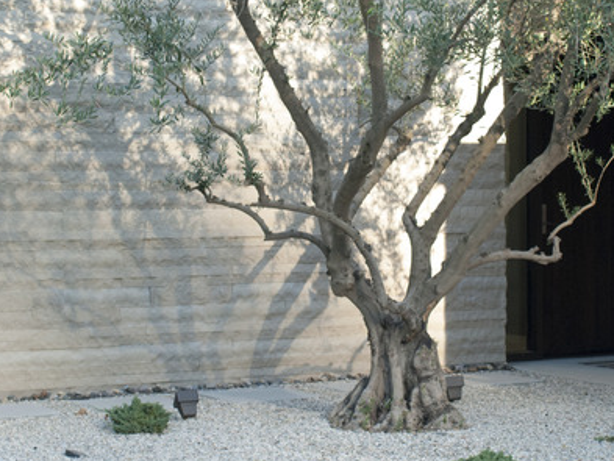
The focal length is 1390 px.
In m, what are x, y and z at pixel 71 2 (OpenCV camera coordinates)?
(-1.54, -1.49, 9.10)

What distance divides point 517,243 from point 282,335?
229 cm

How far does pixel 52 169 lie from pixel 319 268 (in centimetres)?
204

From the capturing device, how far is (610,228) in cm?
1135

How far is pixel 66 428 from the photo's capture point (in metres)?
7.92

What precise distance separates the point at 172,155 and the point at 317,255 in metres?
1.29

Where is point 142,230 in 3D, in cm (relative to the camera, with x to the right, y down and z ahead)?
(-109, 0, 934)

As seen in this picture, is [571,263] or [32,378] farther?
[571,263]

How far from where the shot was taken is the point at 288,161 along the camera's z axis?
385 inches

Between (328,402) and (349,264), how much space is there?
1371 millimetres

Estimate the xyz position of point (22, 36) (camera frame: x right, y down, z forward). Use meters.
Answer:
(-1.82, -1.24, 8.95)

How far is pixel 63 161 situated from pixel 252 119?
52.6 inches

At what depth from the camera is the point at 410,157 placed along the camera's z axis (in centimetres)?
1019

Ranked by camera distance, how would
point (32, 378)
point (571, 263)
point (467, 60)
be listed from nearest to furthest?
point (467, 60) → point (32, 378) → point (571, 263)

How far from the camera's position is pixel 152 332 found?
9.41 m

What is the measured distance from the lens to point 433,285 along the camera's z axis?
781 centimetres

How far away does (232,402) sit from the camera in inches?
349

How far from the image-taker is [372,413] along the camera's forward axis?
25.6ft

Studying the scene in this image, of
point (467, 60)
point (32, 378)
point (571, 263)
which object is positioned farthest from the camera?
point (571, 263)

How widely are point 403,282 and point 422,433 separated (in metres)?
2.65

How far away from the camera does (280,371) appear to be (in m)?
9.80

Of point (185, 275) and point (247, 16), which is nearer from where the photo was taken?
point (247, 16)

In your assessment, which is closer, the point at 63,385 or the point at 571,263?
the point at 63,385
